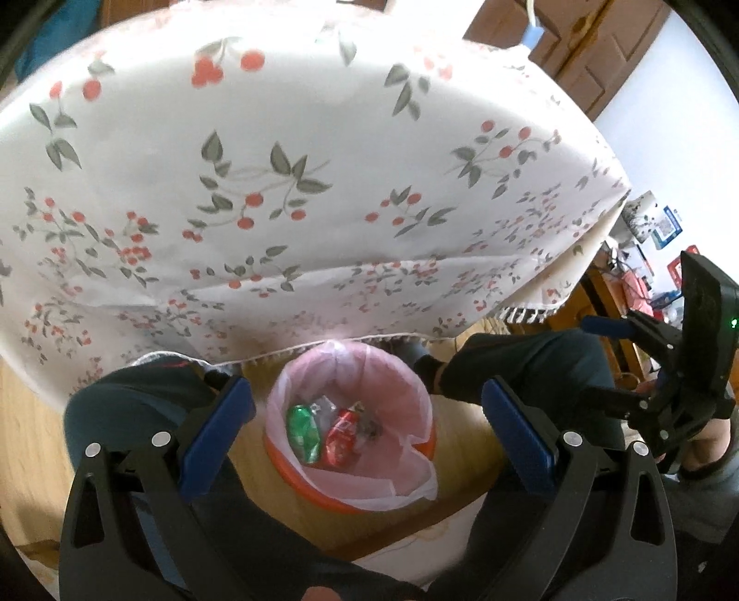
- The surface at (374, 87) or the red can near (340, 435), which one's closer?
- The surface at (374, 87)
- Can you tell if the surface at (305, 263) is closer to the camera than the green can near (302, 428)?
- Yep
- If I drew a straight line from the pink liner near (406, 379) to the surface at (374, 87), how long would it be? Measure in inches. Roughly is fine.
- 17 in
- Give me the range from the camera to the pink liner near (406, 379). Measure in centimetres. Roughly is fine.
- 48 cm
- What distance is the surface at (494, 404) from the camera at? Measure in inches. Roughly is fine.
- 4 in
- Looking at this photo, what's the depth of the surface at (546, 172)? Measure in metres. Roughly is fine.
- 0.21 m
